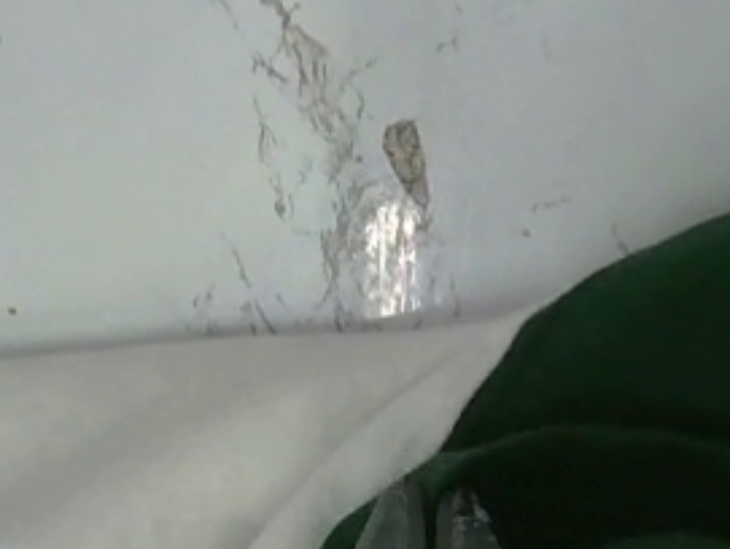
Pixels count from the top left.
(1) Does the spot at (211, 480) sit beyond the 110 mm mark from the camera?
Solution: Yes
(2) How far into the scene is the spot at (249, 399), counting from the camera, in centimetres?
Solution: Approx. 19 cm
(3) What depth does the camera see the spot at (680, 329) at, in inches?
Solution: Approx. 6 in
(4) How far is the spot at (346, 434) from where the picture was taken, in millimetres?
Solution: Approx. 183 mm
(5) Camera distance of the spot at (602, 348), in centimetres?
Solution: Approx. 16 cm
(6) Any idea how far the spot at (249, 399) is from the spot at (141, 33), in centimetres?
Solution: Approx. 7 cm
